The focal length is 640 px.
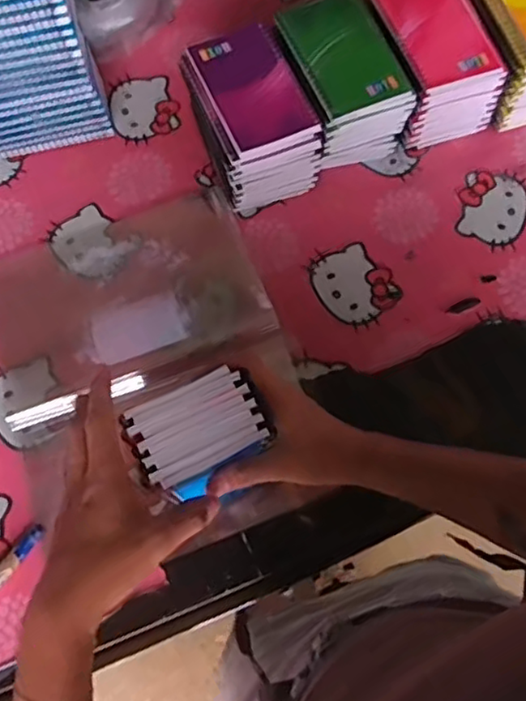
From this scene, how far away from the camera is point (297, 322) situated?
23.91 inches

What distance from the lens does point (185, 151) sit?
2.200 feet

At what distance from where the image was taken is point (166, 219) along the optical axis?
64.6 cm

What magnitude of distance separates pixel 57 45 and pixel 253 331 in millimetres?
306

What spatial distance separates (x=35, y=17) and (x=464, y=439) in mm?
525

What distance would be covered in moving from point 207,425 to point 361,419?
18.4 centimetres

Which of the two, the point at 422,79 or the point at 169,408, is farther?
the point at 422,79

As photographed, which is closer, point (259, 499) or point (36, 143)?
point (259, 499)

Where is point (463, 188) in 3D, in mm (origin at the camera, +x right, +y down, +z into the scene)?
(209, -170, 657)

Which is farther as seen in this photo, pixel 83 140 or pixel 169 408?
pixel 83 140

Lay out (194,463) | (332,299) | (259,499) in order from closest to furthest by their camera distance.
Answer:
(194,463) < (259,499) < (332,299)

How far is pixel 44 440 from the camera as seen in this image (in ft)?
1.91

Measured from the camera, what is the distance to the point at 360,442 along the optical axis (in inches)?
19.41

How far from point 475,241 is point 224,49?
0.31 metres

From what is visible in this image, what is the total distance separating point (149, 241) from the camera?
639 millimetres

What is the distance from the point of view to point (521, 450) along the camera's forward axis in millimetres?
584

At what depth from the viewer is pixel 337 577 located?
1366mm

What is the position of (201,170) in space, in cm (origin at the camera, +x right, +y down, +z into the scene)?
(-6.4, -18.8, 66.1)

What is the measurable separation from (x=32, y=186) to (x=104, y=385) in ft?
0.98

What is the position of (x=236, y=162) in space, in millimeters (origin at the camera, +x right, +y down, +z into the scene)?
(-24, -170, 571)

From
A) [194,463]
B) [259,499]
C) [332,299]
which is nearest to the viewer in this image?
[194,463]

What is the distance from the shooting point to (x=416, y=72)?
1.933ft

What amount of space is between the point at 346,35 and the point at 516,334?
0.33 m
